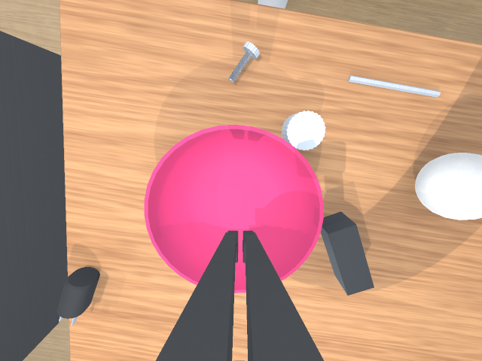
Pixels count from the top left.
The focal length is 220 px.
fingertip move to the bowl at column 233, row 197 ... left: 0.7 cm; up: 0.5 cm; forward: 7.7 cm
end effector lateral offset to the ball at column 452, row 186 ... right: 16.3 cm
Fingers up or down in cam image for the charger at column 77, row 293 ... down
fingertip move to the cap at column 303, row 130 ... right: 5.2 cm; up: 7.0 cm; forward: 5.4 cm
the driver bit at column 394, row 86 depth value ... 18.8 cm
